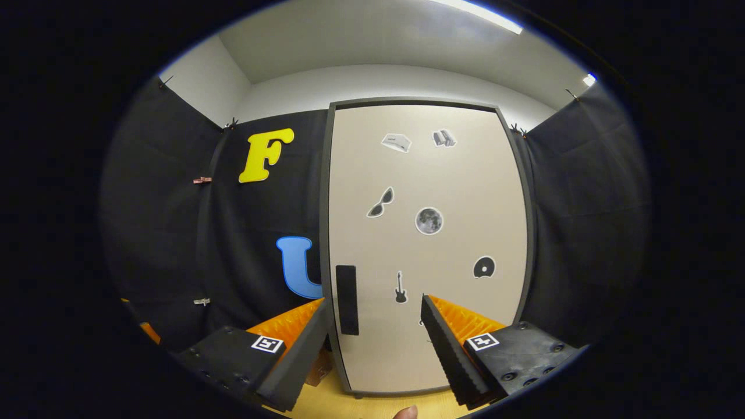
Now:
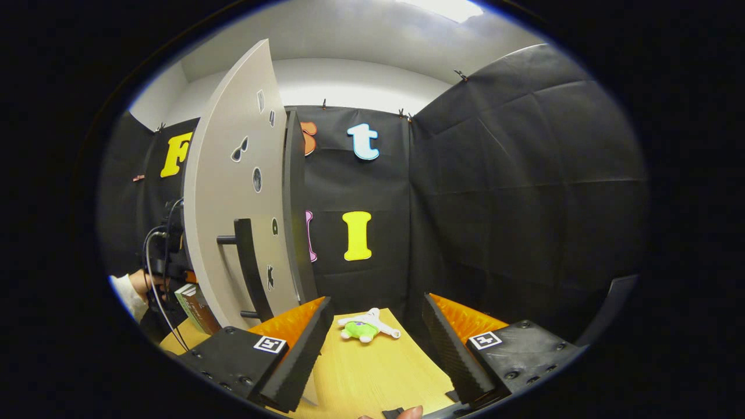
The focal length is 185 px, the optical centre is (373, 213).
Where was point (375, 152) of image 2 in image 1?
hidden
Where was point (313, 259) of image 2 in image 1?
hidden
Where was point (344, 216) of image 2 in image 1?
hidden
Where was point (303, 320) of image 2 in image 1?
on the gripper
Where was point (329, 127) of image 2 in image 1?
hidden
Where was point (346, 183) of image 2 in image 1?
hidden
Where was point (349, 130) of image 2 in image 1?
hidden
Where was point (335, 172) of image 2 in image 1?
hidden
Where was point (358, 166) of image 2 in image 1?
hidden
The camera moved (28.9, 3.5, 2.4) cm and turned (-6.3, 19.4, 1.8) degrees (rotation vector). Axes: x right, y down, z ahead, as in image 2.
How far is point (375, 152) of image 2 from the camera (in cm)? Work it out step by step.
Match in image 1: hidden, so can't triangulate
Depth by eye ~ 107.3 cm
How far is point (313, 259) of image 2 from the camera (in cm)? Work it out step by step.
Match in image 1: hidden, so can't triangulate
Depth by eye ~ 91.4 cm
